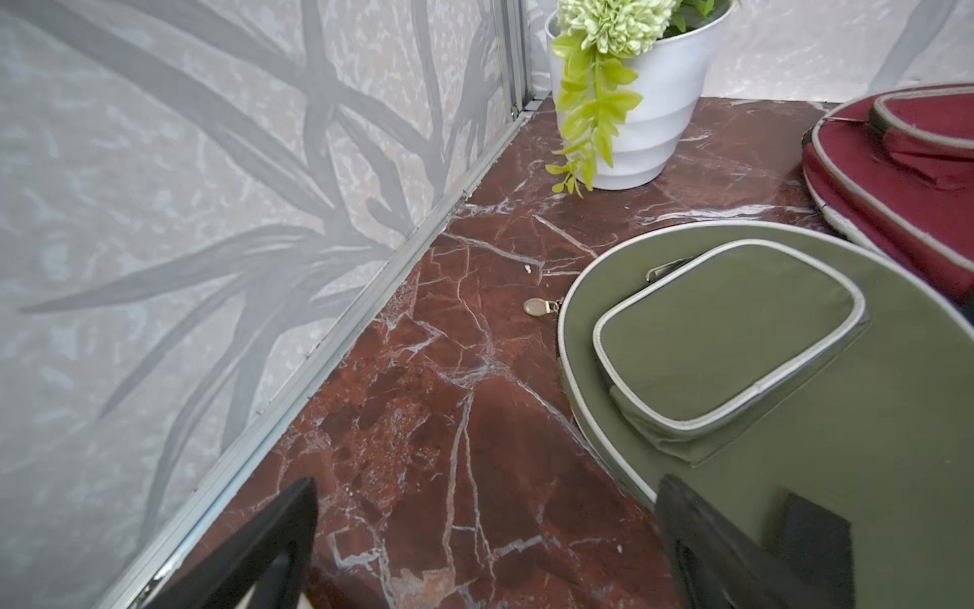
the olive case at (789, 370) distance along gripper axis: 7.9 centimeters.
the olive case at (789, 370) offset left or right: Right by 15.7 centimeters.
